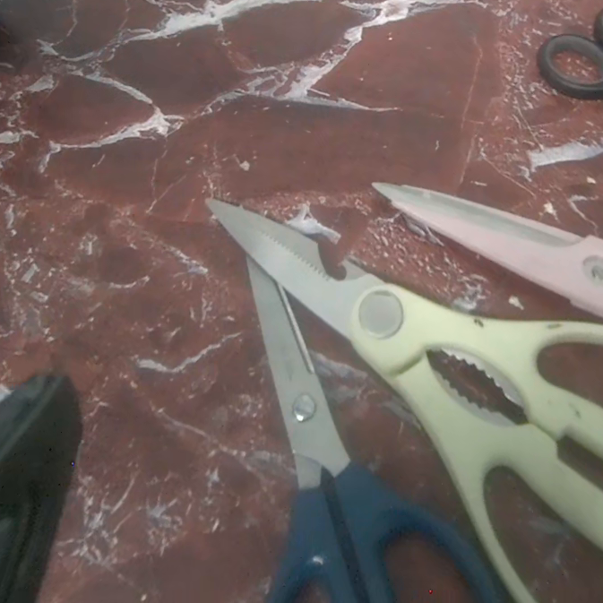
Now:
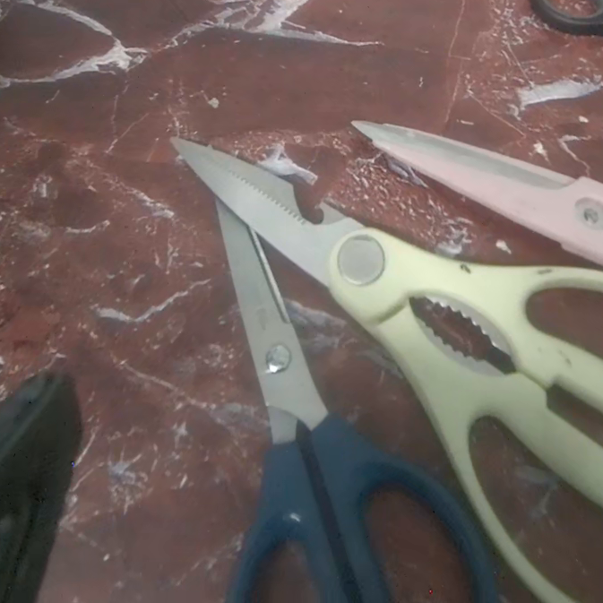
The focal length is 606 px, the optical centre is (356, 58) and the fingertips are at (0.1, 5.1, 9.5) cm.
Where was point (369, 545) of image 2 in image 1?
[389, 587]
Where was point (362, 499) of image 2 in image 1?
[383, 544]
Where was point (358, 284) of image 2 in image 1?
[379, 337]
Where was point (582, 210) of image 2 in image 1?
[590, 267]
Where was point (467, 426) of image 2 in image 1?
[482, 476]
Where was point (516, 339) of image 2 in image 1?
[527, 391]
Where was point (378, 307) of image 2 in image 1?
[397, 359]
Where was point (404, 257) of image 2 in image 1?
[421, 311]
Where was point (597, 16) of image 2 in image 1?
[602, 82]
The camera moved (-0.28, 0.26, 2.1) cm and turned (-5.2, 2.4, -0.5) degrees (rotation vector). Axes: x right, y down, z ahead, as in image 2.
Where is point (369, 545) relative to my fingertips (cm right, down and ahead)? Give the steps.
Same point in image 1: (389, 587)
Lens distortion: small
Corrected for the turn = (389, 587) rotated by (5.2, -2.4, 0.5) degrees = (358, 497)
Disparity in y = 497 - 545 = -48 px
Pixels from centre = 497 - 58 = 439 px
Depth = (focal length * move down - pixels from centre * move ahead) / disparity = (606 * 0.26 - 439 * 2.1) / (-48) = (157.56 - 921.9) / (-48) = -764.34 / (-48) = 15.9 cm
Right of the camera ≈ 0.3 cm
Down from the camera ≈ 11.9 cm
From the fingertips = (right, down, depth) - fingertips = (0.3, 11.9, 15.9) - (0.1, 5.1, 9.5) = (0.2, 6.8, 6.4) cm
Between the fingers? no
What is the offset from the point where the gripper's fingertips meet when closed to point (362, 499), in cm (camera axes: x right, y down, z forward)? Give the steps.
Same point in image 1: (383, 544)
Lens distortion: small
Corrected for the turn = (383, 544) rotated by (5.2, -2.4, 0.5) degrees = (353, 459)
Disparity in y = 459 - 499 = -40 px
Pixels from centre = 459 - 58 = 401 px
Depth = (focal length * move down - pixels from centre * move ahead) / disparity = (606 * 0.26 - 401 * 2.1) / (-40) = (157.56 - 842.1) / (-40) = -684.54 / (-40) = 17.1 cm
Right of the camera ≈ 0.2 cm
Down from the camera ≈ 11.6 cm
From the fingertips = (right, down, depth) - fingertips = (0.2, 11.6, 17.1) - (0.1, 5.1, 9.5) = (0.1, 6.5, 7.6) cm
Between the fingers? no
